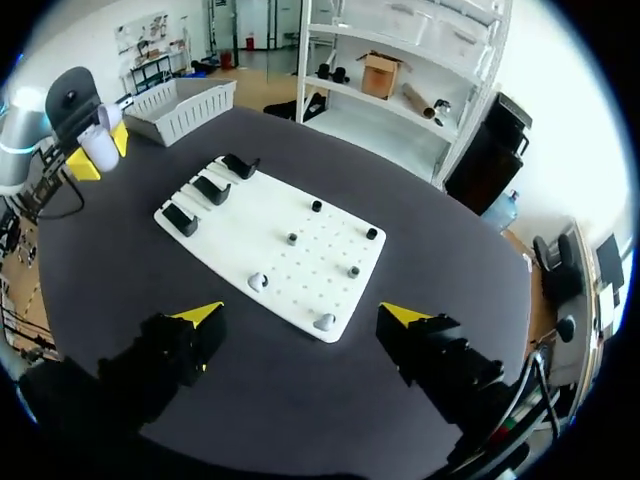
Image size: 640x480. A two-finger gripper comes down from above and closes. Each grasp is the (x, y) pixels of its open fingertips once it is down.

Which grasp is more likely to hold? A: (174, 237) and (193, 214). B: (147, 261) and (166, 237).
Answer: A

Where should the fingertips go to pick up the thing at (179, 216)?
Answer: [[172, 236], [193, 213]]

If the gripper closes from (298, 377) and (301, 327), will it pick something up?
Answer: No

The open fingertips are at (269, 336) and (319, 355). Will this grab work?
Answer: No

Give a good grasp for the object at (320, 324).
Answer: [[308, 313], [333, 339]]

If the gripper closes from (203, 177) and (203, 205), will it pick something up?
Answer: No

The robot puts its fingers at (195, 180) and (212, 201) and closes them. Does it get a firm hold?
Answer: No

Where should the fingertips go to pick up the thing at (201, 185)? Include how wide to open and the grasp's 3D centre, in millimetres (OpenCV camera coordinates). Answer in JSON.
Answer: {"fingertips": [[202, 205], [223, 186]], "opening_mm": 42, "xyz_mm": [-130, -52, 271]}

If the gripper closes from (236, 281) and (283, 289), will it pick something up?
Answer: Yes

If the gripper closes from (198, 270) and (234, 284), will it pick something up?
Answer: No

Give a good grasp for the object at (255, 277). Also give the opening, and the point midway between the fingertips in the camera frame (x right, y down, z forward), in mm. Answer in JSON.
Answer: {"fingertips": [[242, 287], [275, 290]], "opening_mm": 35, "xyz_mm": [-50, 58, 208]}

